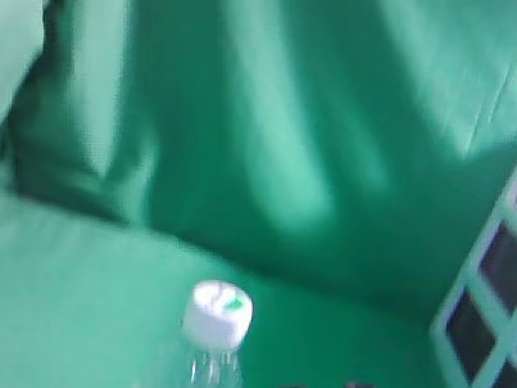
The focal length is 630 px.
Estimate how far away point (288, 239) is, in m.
0.766
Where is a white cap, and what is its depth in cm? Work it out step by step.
Location: (220, 308)
Edges: (207, 347), (228, 284)
Span in the image = sqrt((228 - 207)^2 + (347 - 284)^2) = 66 px
Physical span ≈ 3.5 cm
Distance = focal length * physical span / span in the image = 630 * 3.5 / 66 = 33.4 cm
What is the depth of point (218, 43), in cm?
65.4
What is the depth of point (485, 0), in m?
0.656
